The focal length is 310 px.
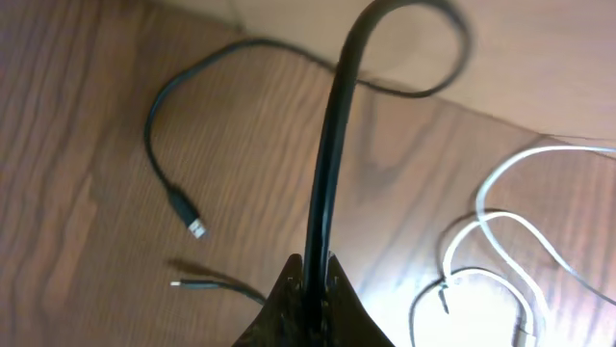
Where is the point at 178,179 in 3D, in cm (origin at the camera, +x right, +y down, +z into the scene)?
(-10.6, 0.6, 26.0)

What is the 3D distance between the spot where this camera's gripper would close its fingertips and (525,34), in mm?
167

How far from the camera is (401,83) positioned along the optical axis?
0.869 feet

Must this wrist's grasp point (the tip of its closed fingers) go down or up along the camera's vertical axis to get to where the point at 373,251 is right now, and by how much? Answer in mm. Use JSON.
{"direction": "down", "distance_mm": 31}

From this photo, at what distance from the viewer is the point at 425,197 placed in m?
0.27

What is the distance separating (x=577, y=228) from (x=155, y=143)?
1.212ft

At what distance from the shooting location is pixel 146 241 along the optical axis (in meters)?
0.26

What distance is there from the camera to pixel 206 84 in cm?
26.5

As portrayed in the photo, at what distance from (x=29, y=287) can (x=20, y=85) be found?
6.62 inches

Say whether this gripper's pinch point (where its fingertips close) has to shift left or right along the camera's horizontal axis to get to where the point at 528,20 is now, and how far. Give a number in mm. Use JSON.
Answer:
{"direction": "right", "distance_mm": 108}

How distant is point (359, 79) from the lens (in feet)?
0.88

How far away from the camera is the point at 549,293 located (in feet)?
0.87

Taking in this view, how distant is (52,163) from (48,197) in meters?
0.03

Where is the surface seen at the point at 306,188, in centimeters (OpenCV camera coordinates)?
(0.1, 1.4, 26.3)

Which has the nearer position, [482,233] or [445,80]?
[445,80]

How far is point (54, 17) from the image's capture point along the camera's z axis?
0.868 feet

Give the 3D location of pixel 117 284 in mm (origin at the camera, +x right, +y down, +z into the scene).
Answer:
(-154, 93, 255)

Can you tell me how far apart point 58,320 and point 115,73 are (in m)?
0.21

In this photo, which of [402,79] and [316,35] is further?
[402,79]

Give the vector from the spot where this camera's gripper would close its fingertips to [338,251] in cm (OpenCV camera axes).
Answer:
(2.8, 3.1, 16.6)

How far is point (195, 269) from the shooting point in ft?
0.84

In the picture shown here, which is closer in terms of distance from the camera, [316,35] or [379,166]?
[316,35]

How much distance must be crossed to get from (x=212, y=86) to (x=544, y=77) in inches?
9.37

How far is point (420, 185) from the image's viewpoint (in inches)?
10.45

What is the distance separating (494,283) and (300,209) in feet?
0.58
